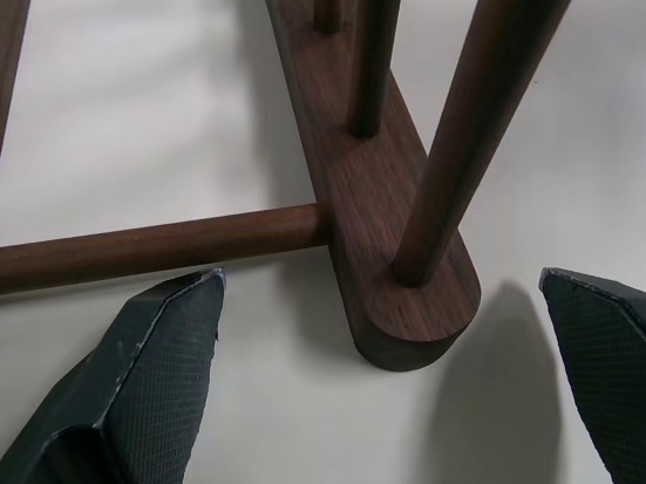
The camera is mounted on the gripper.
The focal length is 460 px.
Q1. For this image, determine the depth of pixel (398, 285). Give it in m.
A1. 0.088 m

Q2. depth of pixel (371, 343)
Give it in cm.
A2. 9.0 cm

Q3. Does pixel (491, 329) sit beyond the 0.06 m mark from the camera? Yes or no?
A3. yes

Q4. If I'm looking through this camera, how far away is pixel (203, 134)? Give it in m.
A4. 0.132 m

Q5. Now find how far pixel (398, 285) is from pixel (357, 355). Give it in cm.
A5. 2.1 cm

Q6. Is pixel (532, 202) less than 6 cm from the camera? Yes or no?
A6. no

